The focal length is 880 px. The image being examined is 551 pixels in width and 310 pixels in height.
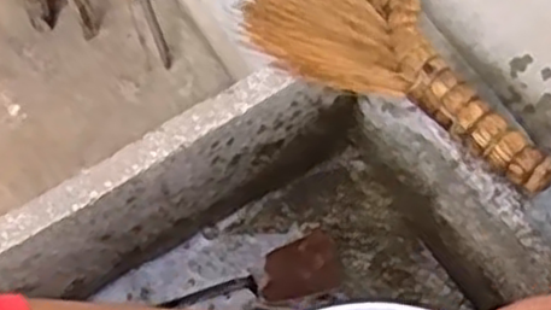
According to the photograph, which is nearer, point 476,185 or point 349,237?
point 476,185

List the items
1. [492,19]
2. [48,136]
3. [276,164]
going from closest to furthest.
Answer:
[492,19] → [276,164] → [48,136]

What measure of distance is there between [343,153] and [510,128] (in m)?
0.273

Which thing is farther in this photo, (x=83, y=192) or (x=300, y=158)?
(x=300, y=158)

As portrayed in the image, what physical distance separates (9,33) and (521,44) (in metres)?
1.213

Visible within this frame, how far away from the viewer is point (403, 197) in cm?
89.9

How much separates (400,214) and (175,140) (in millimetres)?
285

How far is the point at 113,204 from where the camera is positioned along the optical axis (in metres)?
0.723

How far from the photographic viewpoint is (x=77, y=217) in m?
0.706

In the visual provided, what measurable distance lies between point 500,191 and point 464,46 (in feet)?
0.406

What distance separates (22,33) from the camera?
164.3 cm

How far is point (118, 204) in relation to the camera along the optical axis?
0.728 metres

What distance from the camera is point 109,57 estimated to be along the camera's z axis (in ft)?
5.402

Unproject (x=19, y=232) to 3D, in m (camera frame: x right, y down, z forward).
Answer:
(-0.196, 0.059, 0.682)

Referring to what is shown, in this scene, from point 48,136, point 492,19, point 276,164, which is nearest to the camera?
point 492,19

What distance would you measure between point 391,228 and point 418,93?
0.236m

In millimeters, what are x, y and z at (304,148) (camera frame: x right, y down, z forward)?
(29, -6, 882)

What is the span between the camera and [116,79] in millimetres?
1619

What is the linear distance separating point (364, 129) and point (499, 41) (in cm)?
21.4

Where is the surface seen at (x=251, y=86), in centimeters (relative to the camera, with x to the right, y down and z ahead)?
(-2.0, -5.8, 73.5)

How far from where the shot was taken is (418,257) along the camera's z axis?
0.877 meters

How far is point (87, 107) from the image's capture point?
1.602 m

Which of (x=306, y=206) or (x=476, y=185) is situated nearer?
(x=476, y=185)
